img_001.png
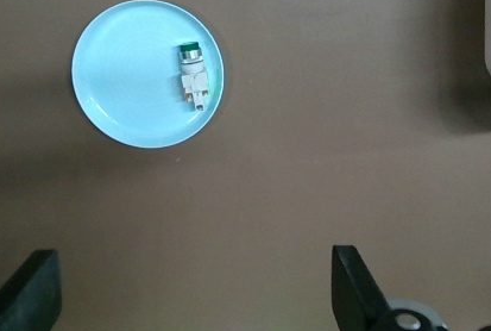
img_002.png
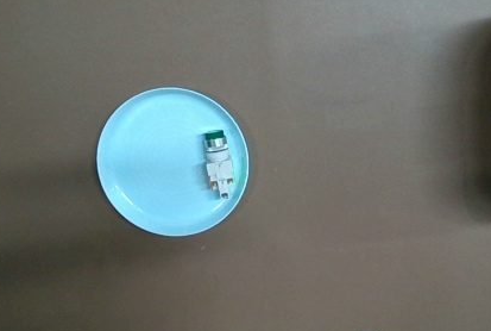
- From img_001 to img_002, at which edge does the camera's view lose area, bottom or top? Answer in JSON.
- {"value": "bottom"}
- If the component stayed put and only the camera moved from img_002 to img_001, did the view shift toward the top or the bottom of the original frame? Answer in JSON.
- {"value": "the bottom"}
